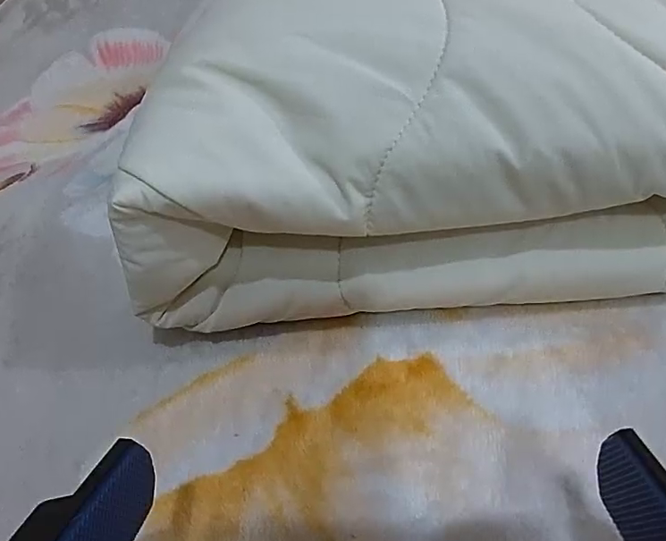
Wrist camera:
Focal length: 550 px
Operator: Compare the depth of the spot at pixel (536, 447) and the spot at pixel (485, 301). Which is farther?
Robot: spot at pixel (485, 301)
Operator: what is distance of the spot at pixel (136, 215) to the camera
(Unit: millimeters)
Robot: 143
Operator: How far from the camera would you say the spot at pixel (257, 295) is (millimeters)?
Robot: 169
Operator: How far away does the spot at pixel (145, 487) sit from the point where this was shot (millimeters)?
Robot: 106
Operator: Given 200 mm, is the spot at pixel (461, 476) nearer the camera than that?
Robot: yep
